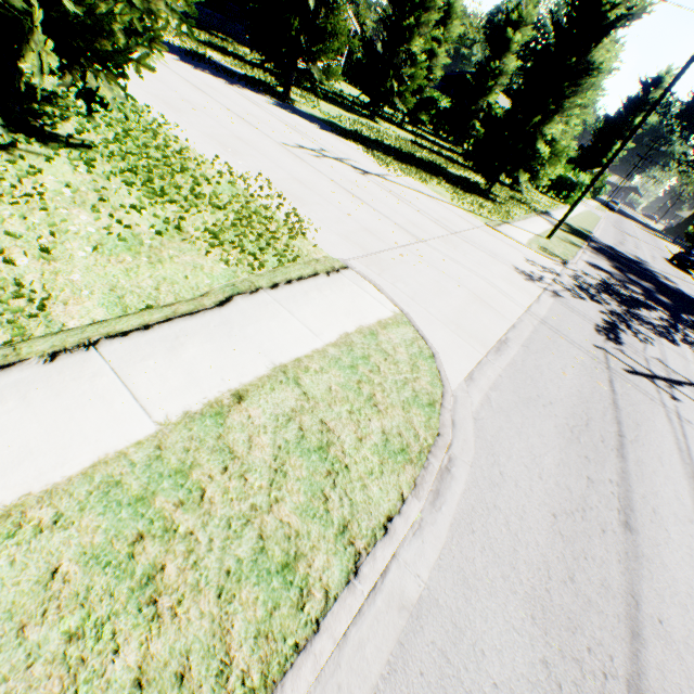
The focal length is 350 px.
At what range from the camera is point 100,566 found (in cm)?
217

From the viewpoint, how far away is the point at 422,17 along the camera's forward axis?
70.2 feet

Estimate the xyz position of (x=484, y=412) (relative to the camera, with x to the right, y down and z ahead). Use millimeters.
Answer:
(1961, 938, 4961)

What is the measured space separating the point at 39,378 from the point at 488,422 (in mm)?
4985

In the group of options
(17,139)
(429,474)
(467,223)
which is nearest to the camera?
(429,474)

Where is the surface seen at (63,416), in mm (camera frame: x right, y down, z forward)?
(-2228, 550, 2727)

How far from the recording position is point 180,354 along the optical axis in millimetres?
3590

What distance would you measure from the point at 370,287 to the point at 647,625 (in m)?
5.38

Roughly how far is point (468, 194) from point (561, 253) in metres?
5.50

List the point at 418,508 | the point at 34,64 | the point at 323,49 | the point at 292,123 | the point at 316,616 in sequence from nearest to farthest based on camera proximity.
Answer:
the point at 316,616, the point at 418,508, the point at 34,64, the point at 292,123, the point at 323,49

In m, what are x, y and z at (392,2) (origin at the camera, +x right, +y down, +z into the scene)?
(2.73, -20.90, 21.06)

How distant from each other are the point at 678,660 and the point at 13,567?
5.55 meters

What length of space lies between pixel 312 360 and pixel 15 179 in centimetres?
485

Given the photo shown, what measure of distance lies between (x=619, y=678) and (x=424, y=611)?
6.18 feet

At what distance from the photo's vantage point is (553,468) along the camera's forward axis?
464 cm

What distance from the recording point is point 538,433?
16.7 feet

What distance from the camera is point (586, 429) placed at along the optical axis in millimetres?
5664

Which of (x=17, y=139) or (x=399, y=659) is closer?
(x=399, y=659)

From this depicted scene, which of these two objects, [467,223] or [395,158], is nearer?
[467,223]

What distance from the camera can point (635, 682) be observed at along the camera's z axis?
302 cm

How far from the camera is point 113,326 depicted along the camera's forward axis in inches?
138

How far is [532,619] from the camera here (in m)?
3.09

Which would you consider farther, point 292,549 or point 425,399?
point 425,399
